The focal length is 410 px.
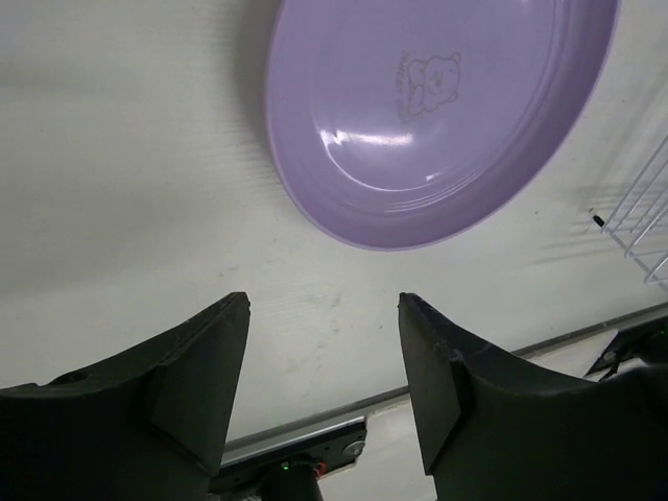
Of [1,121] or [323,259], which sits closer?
[1,121]

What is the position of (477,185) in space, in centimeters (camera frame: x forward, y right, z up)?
(27.6, 9.5, 4.8)

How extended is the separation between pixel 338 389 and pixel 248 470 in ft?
0.45

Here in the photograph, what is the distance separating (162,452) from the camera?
77 mm

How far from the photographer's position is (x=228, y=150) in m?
0.21

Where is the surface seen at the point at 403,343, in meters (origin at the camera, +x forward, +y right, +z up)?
(0.137, 0.022, -0.029)

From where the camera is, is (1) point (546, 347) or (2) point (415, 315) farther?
(1) point (546, 347)

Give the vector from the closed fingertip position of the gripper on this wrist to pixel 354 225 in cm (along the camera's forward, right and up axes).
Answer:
(9.8, 1.6, 3.5)

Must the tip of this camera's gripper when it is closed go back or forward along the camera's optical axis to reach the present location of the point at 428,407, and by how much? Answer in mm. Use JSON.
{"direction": "back", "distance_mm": 50}

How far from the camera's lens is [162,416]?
0.254 ft

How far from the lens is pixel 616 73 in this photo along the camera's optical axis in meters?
0.27

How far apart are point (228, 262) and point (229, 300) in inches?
4.89

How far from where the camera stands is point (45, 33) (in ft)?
0.50

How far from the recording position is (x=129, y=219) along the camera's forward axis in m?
0.21

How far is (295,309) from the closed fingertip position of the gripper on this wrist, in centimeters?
15.8

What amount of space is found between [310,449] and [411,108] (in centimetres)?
38.4

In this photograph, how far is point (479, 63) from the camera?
0.23 meters

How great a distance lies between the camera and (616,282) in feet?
1.61

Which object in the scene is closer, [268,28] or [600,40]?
[268,28]

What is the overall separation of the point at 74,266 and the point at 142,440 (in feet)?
0.60

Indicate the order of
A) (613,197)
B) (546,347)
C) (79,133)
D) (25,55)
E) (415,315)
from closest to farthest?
1. (415,315)
2. (25,55)
3. (79,133)
4. (613,197)
5. (546,347)

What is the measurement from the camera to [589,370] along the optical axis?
2.138 feet

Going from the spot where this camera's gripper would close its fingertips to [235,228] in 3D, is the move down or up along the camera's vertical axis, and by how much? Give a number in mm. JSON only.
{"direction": "up", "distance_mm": 33}

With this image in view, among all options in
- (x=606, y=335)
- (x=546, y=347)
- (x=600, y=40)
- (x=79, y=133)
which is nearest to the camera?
(x=79, y=133)

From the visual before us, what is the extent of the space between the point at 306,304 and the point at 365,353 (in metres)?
0.10

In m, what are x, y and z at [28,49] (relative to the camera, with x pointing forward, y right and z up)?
(0.153, -0.117, 0.078)

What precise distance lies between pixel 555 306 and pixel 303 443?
32.6 cm
